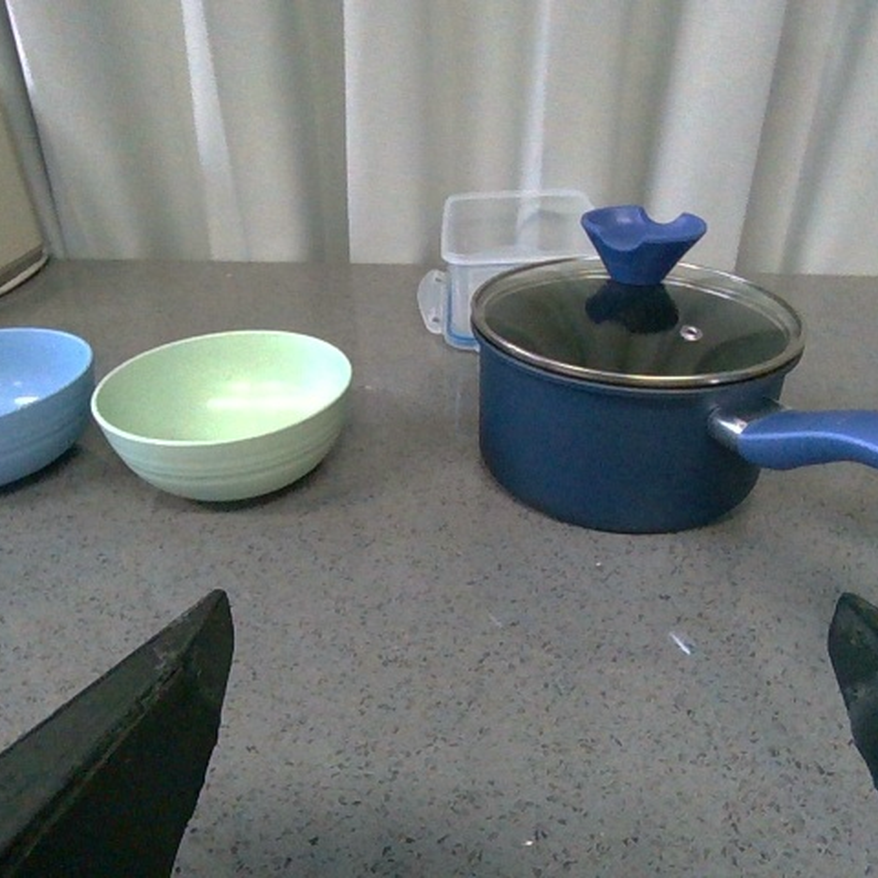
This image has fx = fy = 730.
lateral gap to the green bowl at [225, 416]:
15 centimeters left
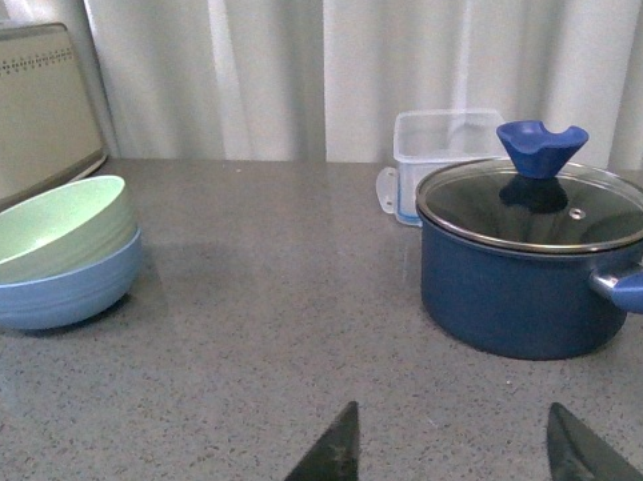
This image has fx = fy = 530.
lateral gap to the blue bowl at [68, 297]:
23 centimeters left
